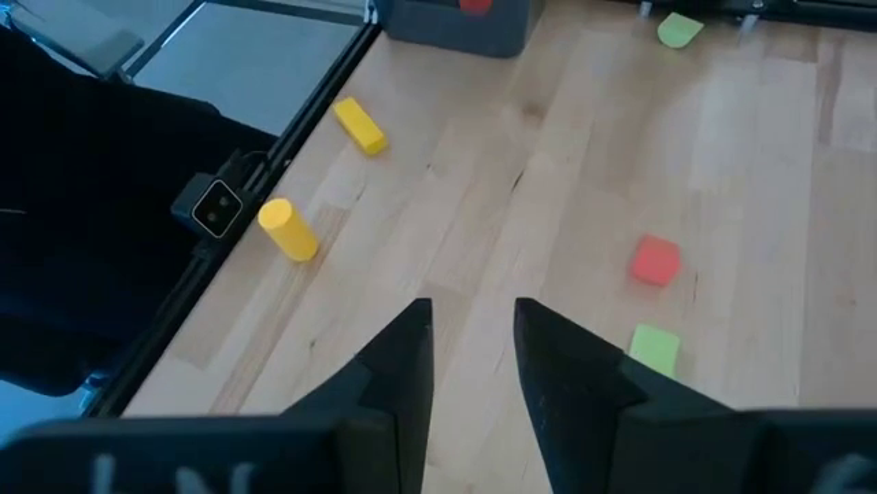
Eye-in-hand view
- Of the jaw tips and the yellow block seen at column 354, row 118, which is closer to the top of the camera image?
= the yellow block seen at column 354, row 118
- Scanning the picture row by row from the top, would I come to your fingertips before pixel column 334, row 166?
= no
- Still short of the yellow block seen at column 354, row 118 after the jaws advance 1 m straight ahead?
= no
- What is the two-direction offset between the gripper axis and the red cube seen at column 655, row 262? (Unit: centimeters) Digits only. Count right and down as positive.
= 16.0, 7.9
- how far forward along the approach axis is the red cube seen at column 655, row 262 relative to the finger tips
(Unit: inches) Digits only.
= 8.9
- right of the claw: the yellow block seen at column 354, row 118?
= no
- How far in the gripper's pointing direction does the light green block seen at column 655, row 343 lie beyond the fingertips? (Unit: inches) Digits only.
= 7.2
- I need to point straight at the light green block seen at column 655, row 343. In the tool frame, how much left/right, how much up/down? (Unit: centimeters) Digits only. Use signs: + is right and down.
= 14.9, 12.6
